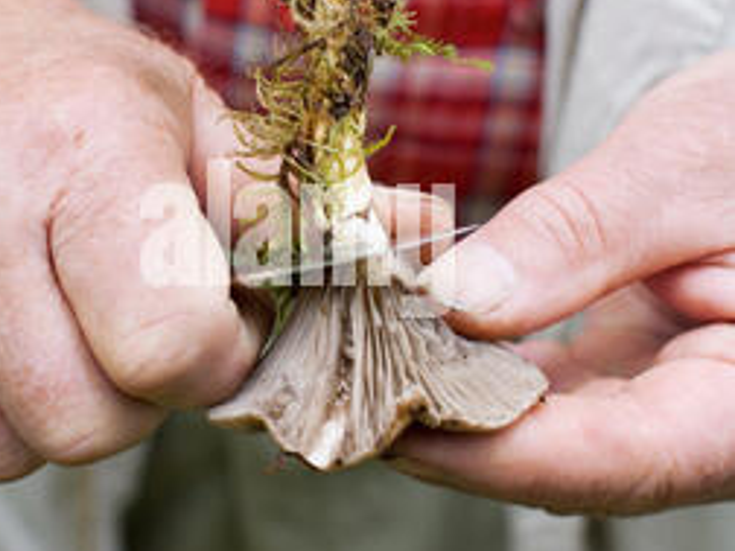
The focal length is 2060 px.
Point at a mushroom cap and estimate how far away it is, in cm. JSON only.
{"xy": [374, 377], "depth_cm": 38.1}
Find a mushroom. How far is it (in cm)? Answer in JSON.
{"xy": [325, 167], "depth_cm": 39.0}
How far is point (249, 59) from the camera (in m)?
0.48
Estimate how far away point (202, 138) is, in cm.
40.0
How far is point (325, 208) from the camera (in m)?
0.39
